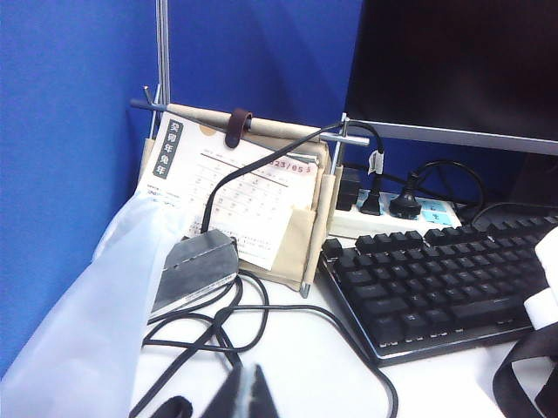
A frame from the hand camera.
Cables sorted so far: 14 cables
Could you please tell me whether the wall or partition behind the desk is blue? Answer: Yes, the partition behind the desk is blue.
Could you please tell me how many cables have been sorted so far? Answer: 14 cables
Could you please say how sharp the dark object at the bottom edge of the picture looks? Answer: It looks blurry.
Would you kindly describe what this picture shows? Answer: A white desk against a blue partition holds a keyboard, part of a monitor, a hanging paper calendar, tangled black cables and a translucent plastic bag.
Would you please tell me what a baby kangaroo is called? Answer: A joey
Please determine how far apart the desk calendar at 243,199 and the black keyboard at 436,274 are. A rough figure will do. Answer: 8 inches
